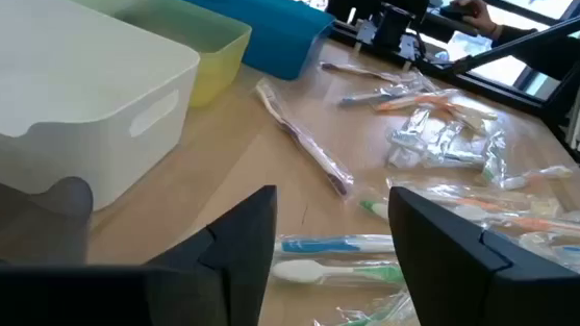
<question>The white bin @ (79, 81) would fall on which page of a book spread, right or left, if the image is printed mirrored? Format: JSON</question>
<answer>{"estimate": "right"}</answer>
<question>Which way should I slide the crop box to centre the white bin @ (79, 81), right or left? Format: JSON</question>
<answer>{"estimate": "left"}</answer>
